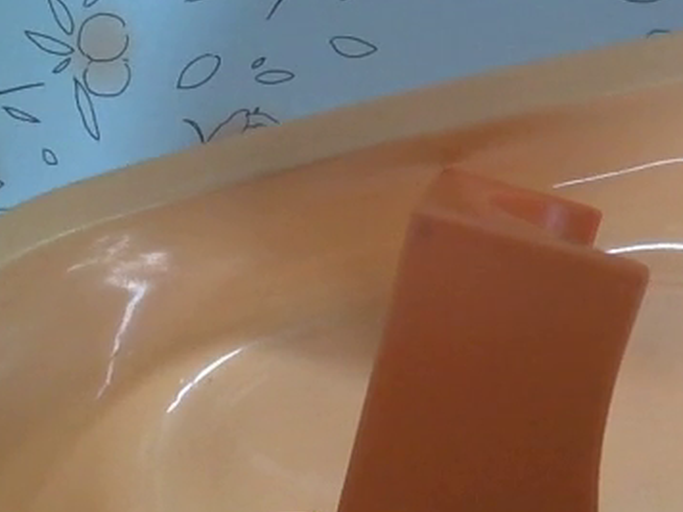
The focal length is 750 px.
Question: What distance is the surface at <127, 447> from the camera at, in inches? Tell me briefly.
Answer: Depth: 5.4 inches.

Question: I'd like to know the distance between the surface at <181, 459> and the surface at <442, 16>. Report lengths in inches. Tell me briefly.
Answer: approx 3.8 inches

Question: Tell me the distance from the camera to the surface at <181, 459>. Report lengths in inches. Tell me briefly.
Answer: The surface at <181, 459> sits about 5.4 inches away.

Question: I want the one farther from the camera, the surface at <442, 16> or the surface at <588, 474>. Tell me briefly.
Answer: I think the surface at <442, 16>.

Question: Which has more distance from the camera: the surface at <290, 37> or the surface at <622, 509>? Tell me briefly.
Answer: The surface at <290, 37> is further away.

Question: In the actual world, the surface at <334, 455> is how far from the surface at <588, 474>, in inches? Tell me briefly.
Answer: Around 2.7 inches.

Question: Measure the straight-line distance from the surface at <290, 37> to the surface at <622, 509>. Report lengths in inches. Tell me briefly.
Answer: Just about 4.3 inches.

